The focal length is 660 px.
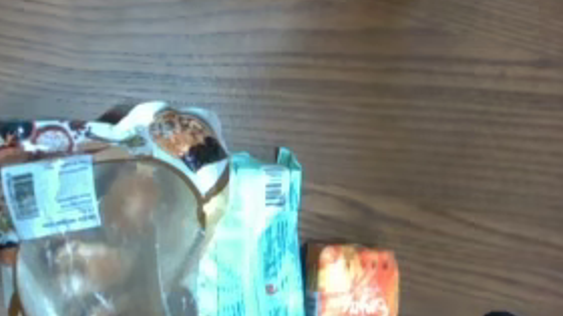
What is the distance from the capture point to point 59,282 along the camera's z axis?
0.356 metres

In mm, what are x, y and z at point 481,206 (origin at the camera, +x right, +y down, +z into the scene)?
(132, 32, 481)

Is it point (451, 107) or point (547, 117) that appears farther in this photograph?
point (547, 117)

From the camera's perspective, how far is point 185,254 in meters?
0.379

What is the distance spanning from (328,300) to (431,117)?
0.147 m

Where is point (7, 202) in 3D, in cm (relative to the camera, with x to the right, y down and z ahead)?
(-14.5, 2.4, 32.8)

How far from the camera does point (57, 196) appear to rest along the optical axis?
326 mm

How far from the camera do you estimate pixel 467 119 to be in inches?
18.78

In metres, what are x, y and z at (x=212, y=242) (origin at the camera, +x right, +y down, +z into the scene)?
(-0.040, 0.048, 0.374)

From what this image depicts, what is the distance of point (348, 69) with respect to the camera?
43.8 centimetres

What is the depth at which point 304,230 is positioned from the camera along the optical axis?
42.4 cm

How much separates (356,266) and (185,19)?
0.592ft

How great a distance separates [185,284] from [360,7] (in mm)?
213

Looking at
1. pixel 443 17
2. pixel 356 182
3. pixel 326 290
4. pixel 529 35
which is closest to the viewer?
pixel 326 290

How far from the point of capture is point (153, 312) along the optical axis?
0.381 m

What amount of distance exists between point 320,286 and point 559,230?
0.672 ft

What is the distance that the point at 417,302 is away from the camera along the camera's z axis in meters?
0.458

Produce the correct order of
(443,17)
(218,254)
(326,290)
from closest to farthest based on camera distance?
(218,254) → (326,290) → (443,17)

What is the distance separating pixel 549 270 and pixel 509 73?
0.462ft

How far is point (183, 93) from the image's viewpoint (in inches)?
15.34

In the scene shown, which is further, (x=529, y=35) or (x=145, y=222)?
(x=529, y=35)

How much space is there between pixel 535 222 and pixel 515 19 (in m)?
0.144
